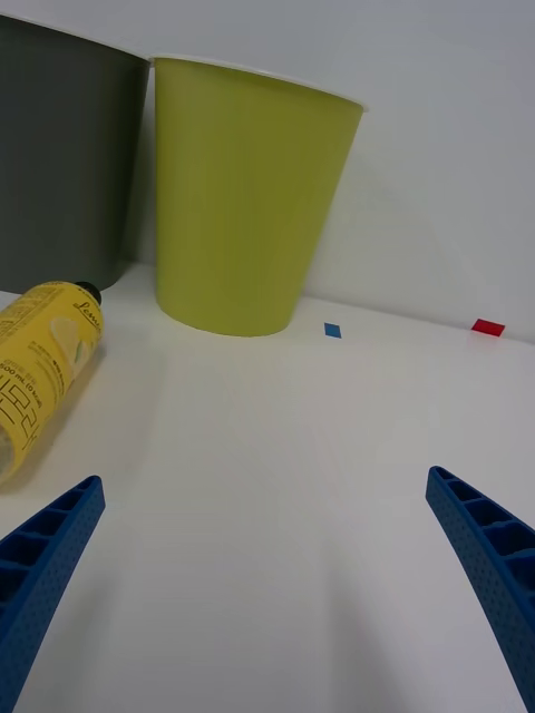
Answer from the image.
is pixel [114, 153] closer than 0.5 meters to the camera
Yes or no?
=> Yes
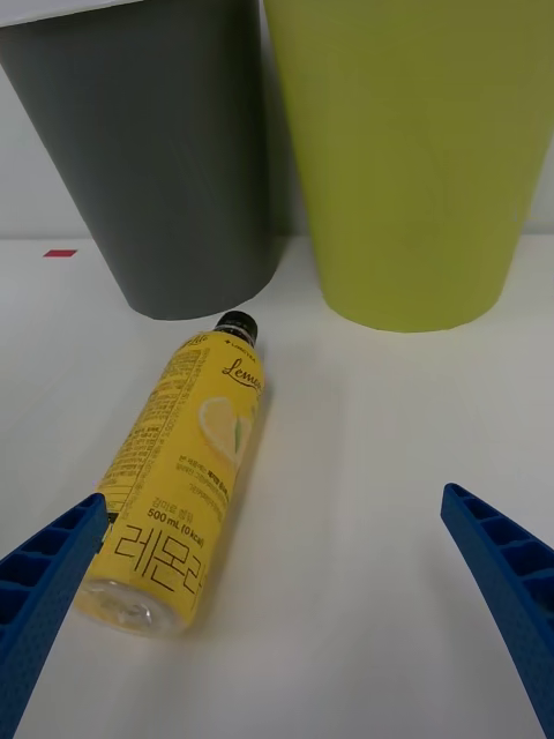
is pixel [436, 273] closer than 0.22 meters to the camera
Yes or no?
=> No
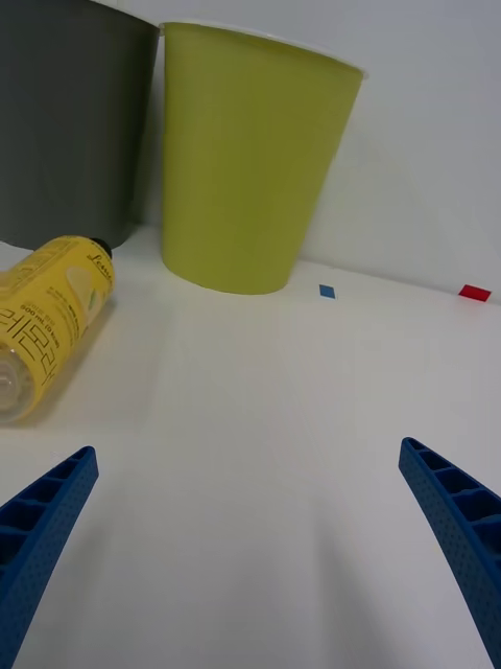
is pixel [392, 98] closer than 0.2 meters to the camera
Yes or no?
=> No
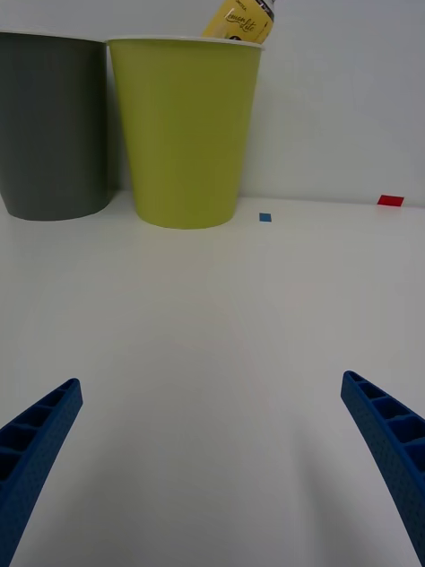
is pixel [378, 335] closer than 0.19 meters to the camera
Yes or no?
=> No
